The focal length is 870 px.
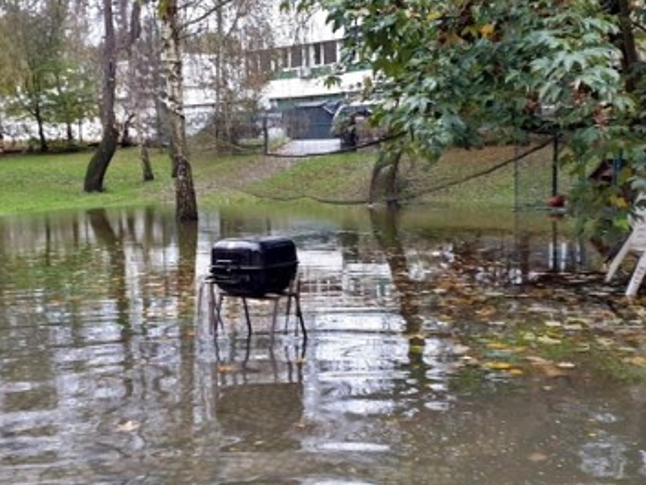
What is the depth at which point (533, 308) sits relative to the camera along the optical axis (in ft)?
26.4

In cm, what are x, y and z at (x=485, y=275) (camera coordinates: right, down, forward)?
(189, 38, 1009)

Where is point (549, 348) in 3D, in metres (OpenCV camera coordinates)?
(1.70, 0.80, 6.51)

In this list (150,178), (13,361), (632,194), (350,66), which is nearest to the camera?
(13,361)

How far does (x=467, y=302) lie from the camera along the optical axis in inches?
333

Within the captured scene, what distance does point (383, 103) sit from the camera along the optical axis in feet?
25.3

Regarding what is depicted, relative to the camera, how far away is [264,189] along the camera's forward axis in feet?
80.5

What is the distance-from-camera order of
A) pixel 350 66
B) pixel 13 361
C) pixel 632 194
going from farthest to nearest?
1. pixel 350 66
2. pixel 632 194
3. pixel 13 361

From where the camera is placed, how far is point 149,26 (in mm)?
23763

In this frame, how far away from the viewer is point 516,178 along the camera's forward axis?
55.9 ft

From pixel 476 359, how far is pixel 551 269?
14.4 feet

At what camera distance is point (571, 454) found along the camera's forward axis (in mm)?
4371

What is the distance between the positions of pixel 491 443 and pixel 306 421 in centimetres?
107

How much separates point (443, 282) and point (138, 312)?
3394mm

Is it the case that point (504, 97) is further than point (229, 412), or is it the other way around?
point (504, 97)

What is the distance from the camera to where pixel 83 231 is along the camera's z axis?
16651 millimetres

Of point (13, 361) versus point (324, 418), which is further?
point (13, 361)

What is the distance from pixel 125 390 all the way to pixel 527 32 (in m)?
4.06

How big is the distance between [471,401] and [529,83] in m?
2.72

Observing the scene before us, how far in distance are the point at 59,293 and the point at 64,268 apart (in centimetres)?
221

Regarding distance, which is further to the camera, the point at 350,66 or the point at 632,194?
the point at 350,66

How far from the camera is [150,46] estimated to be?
23530mm

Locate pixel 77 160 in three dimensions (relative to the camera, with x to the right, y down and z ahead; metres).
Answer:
(-9.44, -3.17, 33.87)
